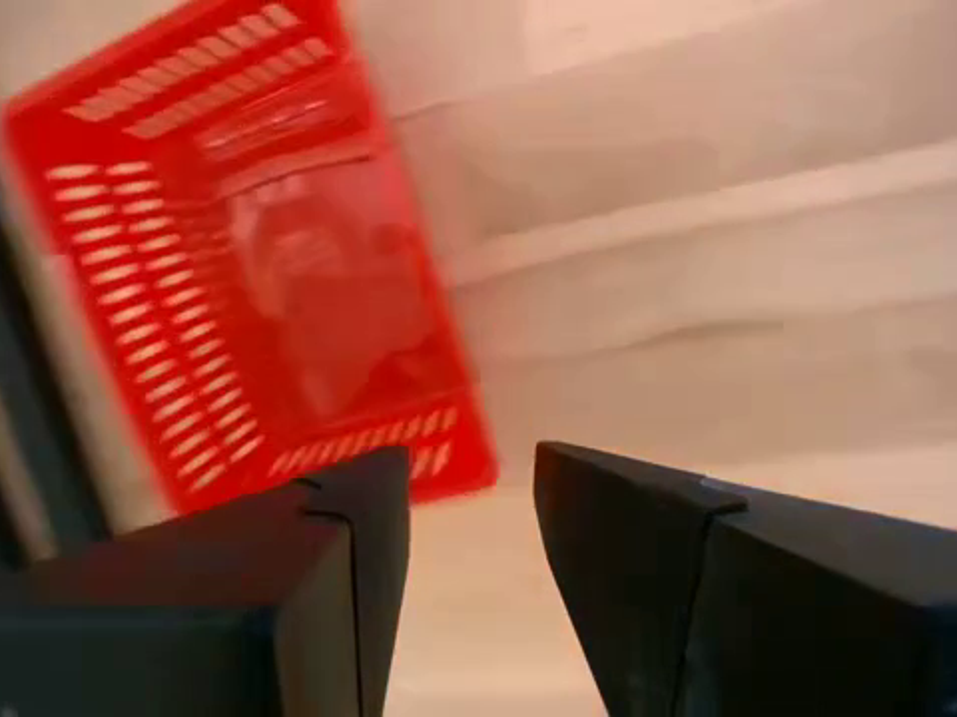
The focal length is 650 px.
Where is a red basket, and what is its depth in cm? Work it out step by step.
Location: (212, 170)
Edges: (100, 342), (416, 213)
Apparent size = sqrt((416 - 100)^2 + (342 - 213)^2) = 341 px
Physical size: about 12.0 cm
Depth = focal length * physical size / apparent size = 650 * 12.0 / 341 = 22.9 cm
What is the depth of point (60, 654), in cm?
3.5
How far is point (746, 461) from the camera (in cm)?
23.9
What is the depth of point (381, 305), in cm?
24.9
